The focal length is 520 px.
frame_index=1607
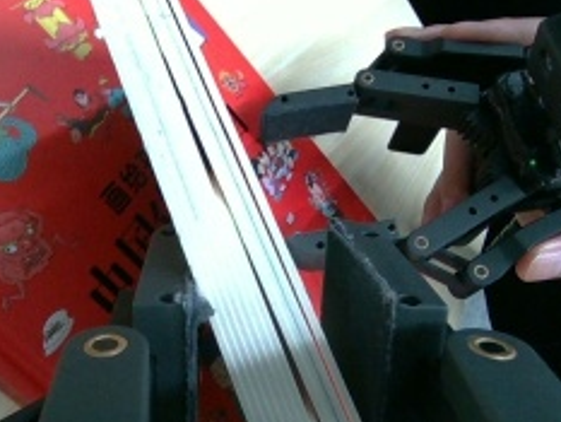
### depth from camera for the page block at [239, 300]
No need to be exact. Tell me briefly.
It's roughly 0.08 m from the lens.

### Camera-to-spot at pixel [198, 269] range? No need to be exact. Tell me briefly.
About 0.08 m.

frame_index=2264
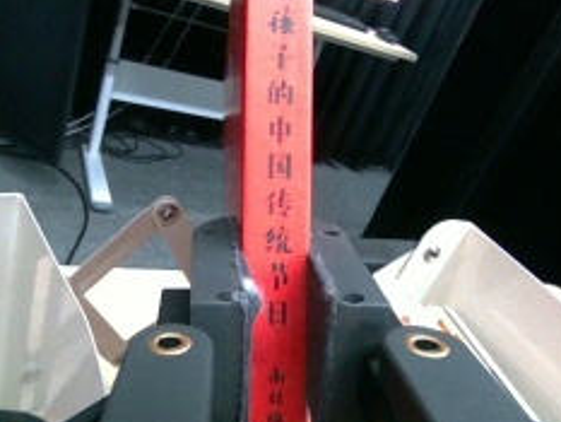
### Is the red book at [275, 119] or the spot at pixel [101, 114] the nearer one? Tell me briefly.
The red book at [275, 119] is nearer the lens.

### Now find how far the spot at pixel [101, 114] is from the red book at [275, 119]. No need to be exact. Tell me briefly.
I get 1.88 m.

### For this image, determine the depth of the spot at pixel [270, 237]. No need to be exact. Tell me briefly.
Depth: 0.09 m.

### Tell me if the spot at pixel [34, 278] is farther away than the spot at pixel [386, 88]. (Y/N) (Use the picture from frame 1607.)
N

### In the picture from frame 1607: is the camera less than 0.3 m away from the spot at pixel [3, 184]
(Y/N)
Y

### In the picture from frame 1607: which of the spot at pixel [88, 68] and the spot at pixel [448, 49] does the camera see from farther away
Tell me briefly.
The spot at pixel [448, 49] is the more distant one.

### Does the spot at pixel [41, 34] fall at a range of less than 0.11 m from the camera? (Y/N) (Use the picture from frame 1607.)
N

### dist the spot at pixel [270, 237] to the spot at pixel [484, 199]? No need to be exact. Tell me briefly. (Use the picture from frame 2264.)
It's about 1.80 m.

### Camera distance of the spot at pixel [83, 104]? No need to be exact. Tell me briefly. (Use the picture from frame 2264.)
Its depth is about 1.97 m.

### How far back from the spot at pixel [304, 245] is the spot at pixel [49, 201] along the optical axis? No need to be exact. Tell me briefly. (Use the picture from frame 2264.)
That's about 1.50 m.

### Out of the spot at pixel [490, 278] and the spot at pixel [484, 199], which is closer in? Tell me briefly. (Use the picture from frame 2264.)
The spot at pixel [490, 278].

